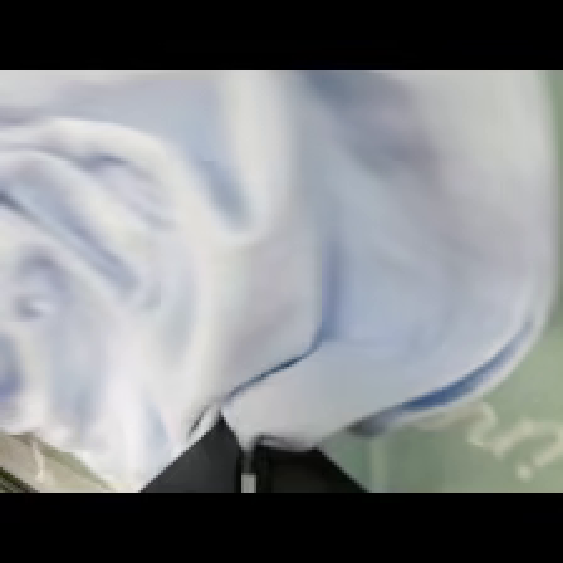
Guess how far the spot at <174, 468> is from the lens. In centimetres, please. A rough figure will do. Close to 14 cm.
